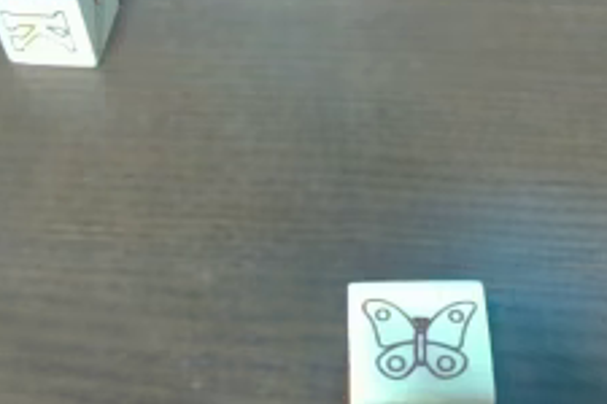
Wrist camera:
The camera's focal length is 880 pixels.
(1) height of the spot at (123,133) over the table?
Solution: About 0 mm
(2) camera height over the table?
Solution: About 198 mm
